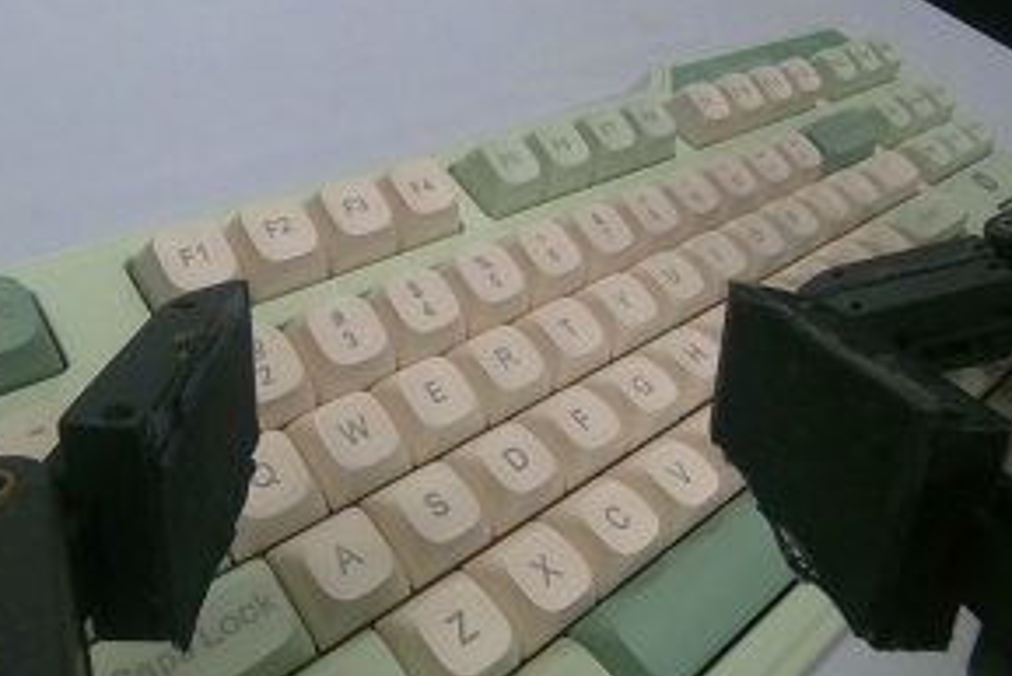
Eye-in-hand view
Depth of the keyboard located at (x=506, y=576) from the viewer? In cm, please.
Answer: Close to 12.7 cm.
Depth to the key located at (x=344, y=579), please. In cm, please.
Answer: Roughly 11.9 cm from the viewpoint.
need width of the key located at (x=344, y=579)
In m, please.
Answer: It's about 0.016 m across.
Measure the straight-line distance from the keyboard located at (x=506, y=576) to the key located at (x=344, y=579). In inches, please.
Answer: 1.1 in
